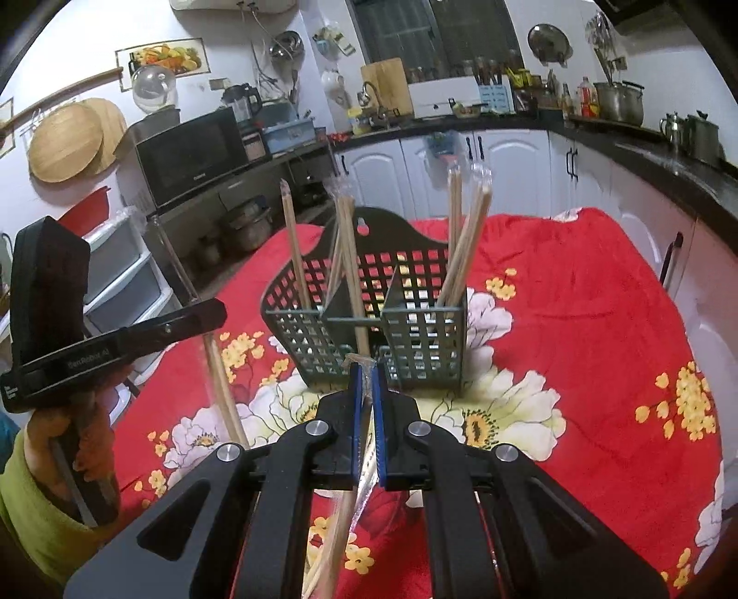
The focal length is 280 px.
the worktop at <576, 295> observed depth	28.5 cm.
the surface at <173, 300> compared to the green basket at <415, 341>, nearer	The green basket at <415, 341>.
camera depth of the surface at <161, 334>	12.7 cm.
